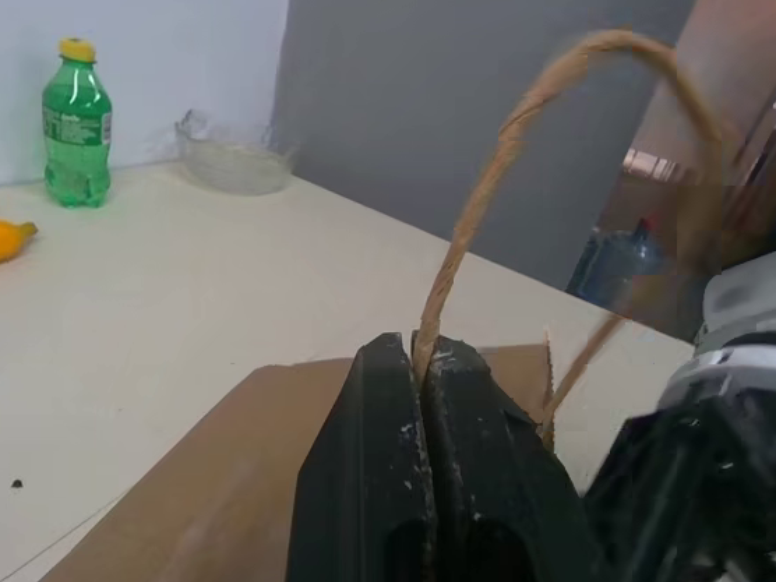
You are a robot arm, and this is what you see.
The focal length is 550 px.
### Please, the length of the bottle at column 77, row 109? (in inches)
roughly 6.5 in

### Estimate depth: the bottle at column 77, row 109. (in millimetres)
roughly 528 mm

